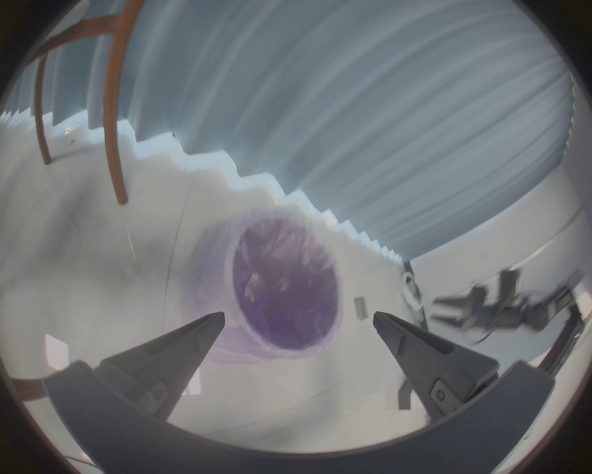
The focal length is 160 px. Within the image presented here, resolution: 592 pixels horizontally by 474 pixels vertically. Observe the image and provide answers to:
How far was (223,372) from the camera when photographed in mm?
273

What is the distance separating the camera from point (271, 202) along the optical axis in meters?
0.63

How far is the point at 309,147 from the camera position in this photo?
52.4 centimetres

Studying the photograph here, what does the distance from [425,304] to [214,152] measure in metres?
2.28

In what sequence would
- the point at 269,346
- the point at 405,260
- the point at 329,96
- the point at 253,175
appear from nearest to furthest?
1. the point at 269,346
2. the point at 329,96
3. the point at 253,175
4. the point at 405,260

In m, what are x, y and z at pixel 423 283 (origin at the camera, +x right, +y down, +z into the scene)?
(1.481, 0.535, 1.512)

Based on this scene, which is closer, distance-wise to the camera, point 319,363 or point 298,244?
point 298,244

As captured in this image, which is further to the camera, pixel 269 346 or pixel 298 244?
pixel 298 244

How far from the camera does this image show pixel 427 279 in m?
1.49

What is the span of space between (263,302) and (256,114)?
507 mm

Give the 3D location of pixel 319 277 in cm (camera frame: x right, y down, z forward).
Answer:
(4.7, 8.0, 31.0)

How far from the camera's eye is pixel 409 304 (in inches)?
49.03

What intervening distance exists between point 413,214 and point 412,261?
109.5 centimetres

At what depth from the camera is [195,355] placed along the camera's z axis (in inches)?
2.38

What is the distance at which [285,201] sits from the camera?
69.4 cm

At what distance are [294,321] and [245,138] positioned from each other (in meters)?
0.52

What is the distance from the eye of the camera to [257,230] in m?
0.25

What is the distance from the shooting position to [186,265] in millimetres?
331

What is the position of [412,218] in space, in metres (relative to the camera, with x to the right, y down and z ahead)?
(0.778, -0.127, 0.920)

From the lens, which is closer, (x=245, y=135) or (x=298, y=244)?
(x=298, y=244)

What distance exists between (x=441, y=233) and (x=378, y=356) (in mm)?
1183

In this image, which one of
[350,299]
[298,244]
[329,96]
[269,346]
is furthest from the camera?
[350,299]

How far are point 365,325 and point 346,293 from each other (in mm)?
213
